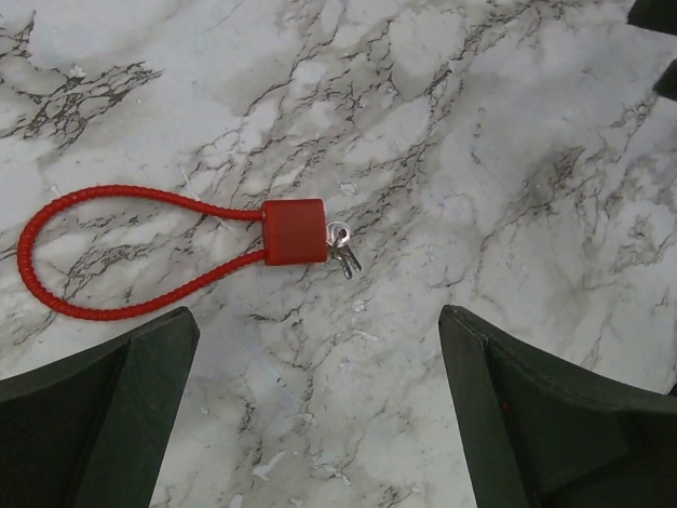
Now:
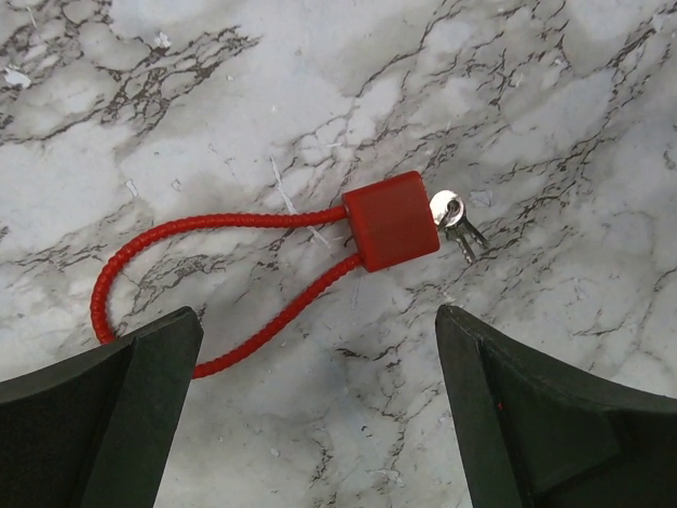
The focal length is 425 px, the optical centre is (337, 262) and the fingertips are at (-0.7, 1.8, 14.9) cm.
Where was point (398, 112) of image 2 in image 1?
[278, 127]
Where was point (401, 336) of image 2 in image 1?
[300, 300]
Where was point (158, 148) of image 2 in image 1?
[79, 158]
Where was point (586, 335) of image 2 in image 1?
[440, 287]
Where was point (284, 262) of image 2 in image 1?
[198, 246]
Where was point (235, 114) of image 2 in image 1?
[146, 129]
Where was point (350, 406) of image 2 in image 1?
[265, 363]
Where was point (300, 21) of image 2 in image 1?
[194, 59]
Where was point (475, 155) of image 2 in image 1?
[340, 157]
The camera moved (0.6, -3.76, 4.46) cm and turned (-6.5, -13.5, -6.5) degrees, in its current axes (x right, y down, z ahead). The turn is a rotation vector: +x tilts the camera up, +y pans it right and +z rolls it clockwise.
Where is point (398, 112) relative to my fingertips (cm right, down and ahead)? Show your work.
Same point in image 1: (278, 127)
Lens distortion: small
Without the rotation = (278, 127) rotated by (6.5, 13.5, 6.5) degrees = (397, 71)
Shift in y = 71 - 112 = -41 px
Pixels from centre = 71 - 262 = -191 px
Depth = (focal length × move down - pixels from centre × move ahead) / shift = (425 × (-3.76) - (-191) × 4.46) / (-41) = (-1598 - (-851.86)) / (-41) = -746.14 / (-41) = 18.2 cm
Right of the camera = (x - centre x) × depth / focal length = (398 - 337) × 18.2 / 425 = 2.6 cm
Down from the camera = (y - centre y) × depth / focal length = (112 - 262) × 18.2 / 425 = -6.4 cm
From the fingertips = (right, down, depth) - fingertips = (2.6, -6.4, 18.2) - (-0.7, 1.8, 14.9) = (3.3, -8.2, 3.3) cm
If I closed now, would that point be between the fingertips? no
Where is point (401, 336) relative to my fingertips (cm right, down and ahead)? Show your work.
Same point in image 1: (300, 300)
Lens distortion: small
Without the rotation = (300, 300) rotated by (6.5, 13.5, 6.5) degrees = (399, 253)
Shift in y = 253 - 336 = -83 px
Pixels from centre = 253 - 262 = -9 px
Depth = (focal length × move down - pixels from centre × move ahead) / shift = (425 × (-3.76) - (-9) × 4.46) / (-83) = (-1598 - (-40.14)) / (-83) = -1557.86 / (-83) = 18.8 cm
Right of the camera = (x - centre x) × depth / focal length = (401 - 337) × 18.8 / 425 = 2.8 cm
Down from the camera = (y - centre y) × depth / focal length = (336 - 262) × 18.8 / 425 = 3.3 cm
From the fingertips = (right, down, depth) - fingertips = (2.8, 3.3, 18.8) - (-0.7, 1.8, 14.9) = (3.5, 1.5, 3.9) cm
If I closed now, would that point be between the fingertips? no
